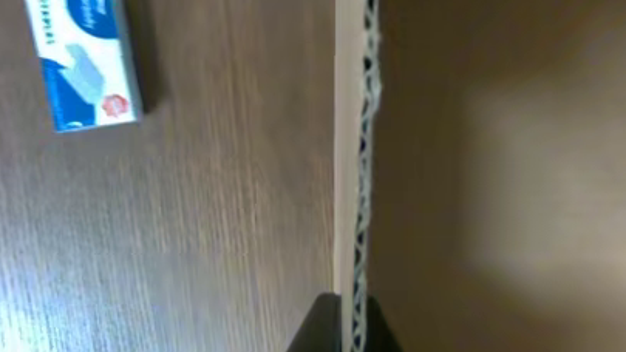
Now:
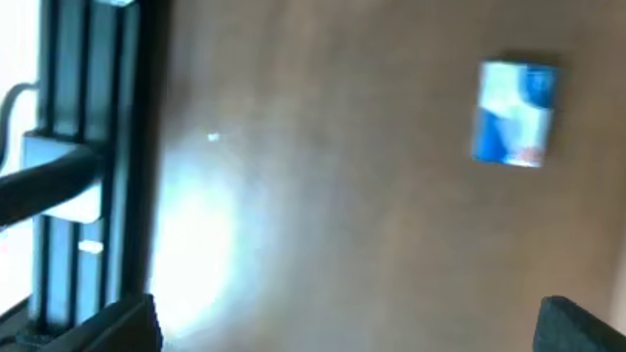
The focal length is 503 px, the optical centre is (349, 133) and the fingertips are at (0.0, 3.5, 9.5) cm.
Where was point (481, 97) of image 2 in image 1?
[37, 43]
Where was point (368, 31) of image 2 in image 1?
out of view
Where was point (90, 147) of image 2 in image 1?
out of view
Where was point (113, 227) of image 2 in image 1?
out of view
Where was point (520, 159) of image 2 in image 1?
[108, 115]
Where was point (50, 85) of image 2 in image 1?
out of view
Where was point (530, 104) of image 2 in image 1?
[98, 35]
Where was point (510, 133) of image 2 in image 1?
[87, 82]
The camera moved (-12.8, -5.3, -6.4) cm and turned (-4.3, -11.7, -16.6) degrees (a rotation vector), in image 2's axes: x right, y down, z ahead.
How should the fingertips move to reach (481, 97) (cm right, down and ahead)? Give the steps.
Same point in image 1: (37, 43)
Lens distortion: small
Corrected for the turn = (37, 43) rotated by (4.3, 11.7, 16.6) degrees = (198, -52)
Parallax in x = 198 − 481 = -283 px
Pixels from centre = 198 − 349 = -151 px
Depth = (focal length × move right − pixels from centre × move ahead) / parallax = (503 × (-12.8) − (-151) × (-6.4)) / (-283) = (-6438.4 − 966.4) / (-283) = -7404.8 / (-283) = 26.2 cm
Right of the camera = (x − centre x) × depth / focal length = (481 − 349) × 26.2 / 503 = 6.9 cm
Down from the camera = (y − centre y) × depth / focal length = (97 − 133) × 26.2 / 503 = -1.9 cm
From the fingertips = (right, down, depth) − fingertips = (6.9, -1.9, 26.2) − (0.0, 3.5, 9.5) = (6.9, -5.4, 16.7) cm
Between the fingers? no
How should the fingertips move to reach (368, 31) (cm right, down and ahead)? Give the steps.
Same point in image 1: out of view, so can't triangulate
Estimated depth ≈ 27.3 cm
Right of the camera = (x − centre x) × depth / focal length = (368 − 349) × 27.3 / 503 = 1.0 cm
Down from the camera = (y − centre y) × depth / focal length = (31 − 133) × 27.3 / 503 = -5.5 cm
From the fingertips = (right, down, depth) − fingertips = (1.0, -5.5, 27.3) − (0.0, 3.5, 9.5) = (1.0, -9.0, 17.8) cm
Between the fingers? no
